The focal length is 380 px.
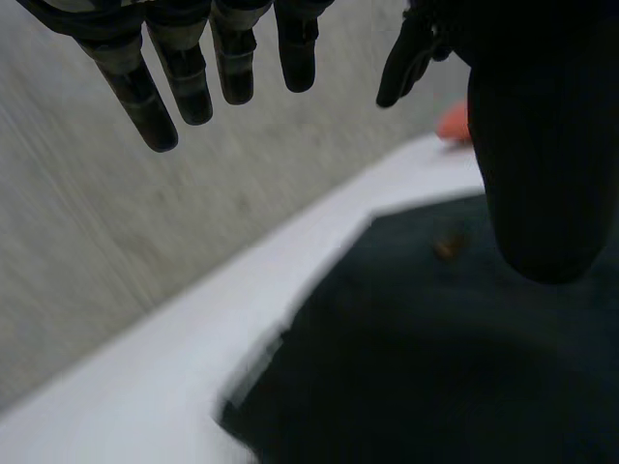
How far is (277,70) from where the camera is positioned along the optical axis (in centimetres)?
68.4

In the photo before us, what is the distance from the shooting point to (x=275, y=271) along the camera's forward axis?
49.7 cm

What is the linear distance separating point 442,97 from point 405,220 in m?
0.629

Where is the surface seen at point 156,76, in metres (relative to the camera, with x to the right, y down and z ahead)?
(-0.233, -0.240, 0.570)

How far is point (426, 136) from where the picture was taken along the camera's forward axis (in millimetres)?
900

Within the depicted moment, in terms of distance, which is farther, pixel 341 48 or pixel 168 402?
pixel 341 48

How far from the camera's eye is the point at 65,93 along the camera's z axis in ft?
1.675

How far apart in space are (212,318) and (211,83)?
387 millimetres

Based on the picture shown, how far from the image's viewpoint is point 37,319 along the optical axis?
1.643 ft

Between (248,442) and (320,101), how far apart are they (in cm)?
64.1

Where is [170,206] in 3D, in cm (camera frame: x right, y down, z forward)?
(-21.8, -4.5, 59.1)

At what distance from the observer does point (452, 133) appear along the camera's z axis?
1.938 ft

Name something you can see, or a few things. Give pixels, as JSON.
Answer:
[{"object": "cloth", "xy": [435, 349]}]

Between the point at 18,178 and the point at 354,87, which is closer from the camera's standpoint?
the point at 18,178

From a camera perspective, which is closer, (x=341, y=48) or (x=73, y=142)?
(x=73, y=142)

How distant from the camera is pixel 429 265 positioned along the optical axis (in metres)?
0.335

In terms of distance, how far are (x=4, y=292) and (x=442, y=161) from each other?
63.8 cm

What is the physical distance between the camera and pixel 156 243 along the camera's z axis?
58.1 centimetres
